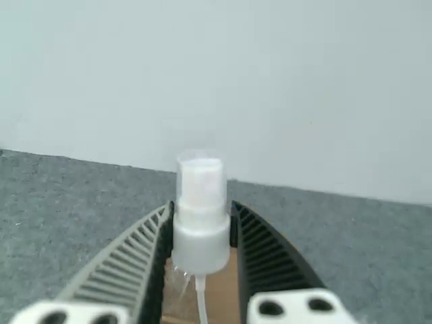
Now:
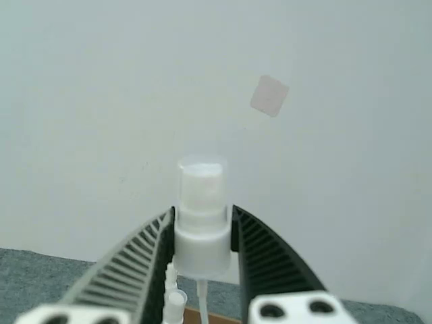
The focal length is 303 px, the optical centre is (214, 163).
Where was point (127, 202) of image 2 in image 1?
[152, 108]
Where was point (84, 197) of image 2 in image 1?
[106, 104]
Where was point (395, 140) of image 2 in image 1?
out of view
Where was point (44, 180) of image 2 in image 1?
[61, 87]
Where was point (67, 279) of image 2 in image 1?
[102, 184]
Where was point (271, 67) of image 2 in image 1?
out of view
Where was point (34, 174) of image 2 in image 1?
[49, 81]
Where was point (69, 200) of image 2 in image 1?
[92, 107]
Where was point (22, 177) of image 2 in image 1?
[38, 85]
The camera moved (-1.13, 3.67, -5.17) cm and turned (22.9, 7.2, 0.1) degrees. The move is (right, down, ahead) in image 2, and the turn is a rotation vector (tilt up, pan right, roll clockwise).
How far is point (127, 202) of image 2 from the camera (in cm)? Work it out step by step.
Match in image 1: (152, 108)
Lens distortion: small
Without the rotation = (152, 108) rotated by (-22.9, -7.2, -0.1) degrees = (110, 231)
Parallax in y = 231 - 202 = 29 px
Pixels from centre = 231 - 163 = 68 px
Depth = (focal length · move down - pixels from centre · move ahead) / parallax = (303 · 3.67 - 68 · (-5.17)) / 29 = (1112.01 - (-351.56)) / 29 = 1463.57 / 29 = 50.5 cm
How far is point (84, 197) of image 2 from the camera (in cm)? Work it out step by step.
Match in image 1: (106, 104)
Lens distortion: small
Without the rotation = (106, 104) rotated by (-22.9, -7.2, -0.1) degrees = (60, 227)
Parallax in y = 227 - 197 = 30 px
Pixels from centre = 227 - 163 = 64 px
Depth = (focal length · move down - pixels from centre · move ahead) / parallax = (303 · 3.67 - 64 · (-5.17)) / 30 = (1112.01 - (-330.88)) / 30 = 1442.89 / 30 = 48.1 cm
